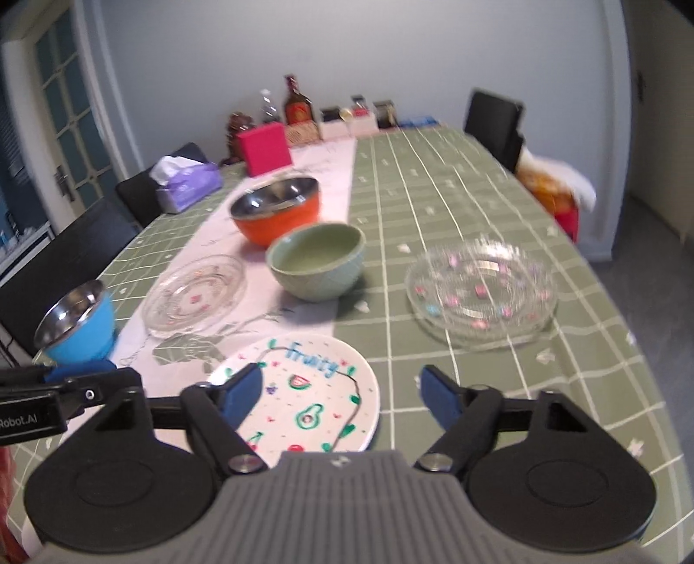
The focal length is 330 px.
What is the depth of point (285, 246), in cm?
35.0
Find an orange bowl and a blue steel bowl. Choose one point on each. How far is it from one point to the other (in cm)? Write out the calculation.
Orange bowl: pixel (278, 213), depth ≈ 38.3 cm
Blue steel bowl: pixel (80, 330), depth ≈ 27.7 cm
Offset in the image plane ≈ 25.7 cm
Depth offset = 38.3 − 27.7 = 10.6 cm
Distance = √(offset in the image plane² + depth offset²) = √(25.7² + 10.6²) = 27.8 cm
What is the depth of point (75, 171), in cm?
134.8
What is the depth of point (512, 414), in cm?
7.8
